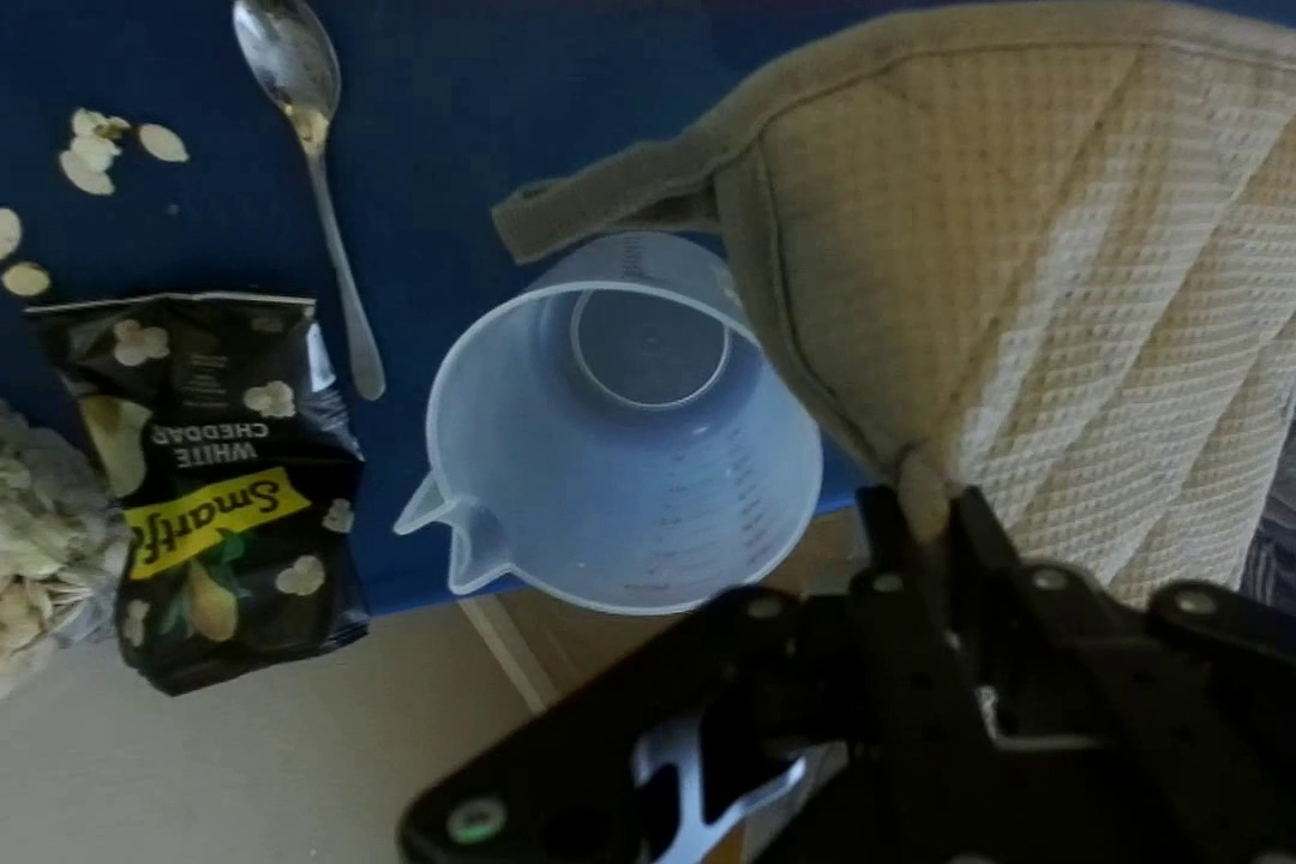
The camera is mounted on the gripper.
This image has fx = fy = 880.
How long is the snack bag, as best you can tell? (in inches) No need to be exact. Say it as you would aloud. six inches
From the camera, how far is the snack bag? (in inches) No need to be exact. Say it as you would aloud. sixteen inches
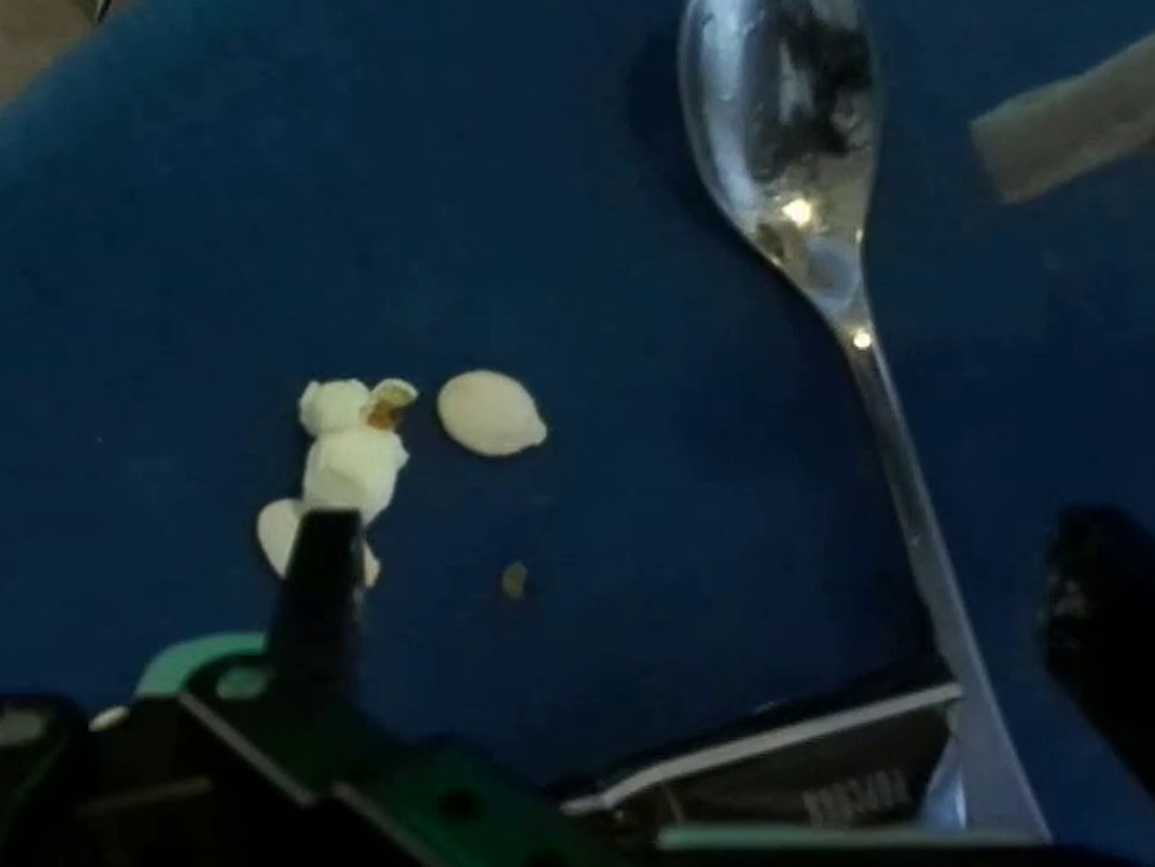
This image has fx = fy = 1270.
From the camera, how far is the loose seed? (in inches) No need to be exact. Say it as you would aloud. eight inches
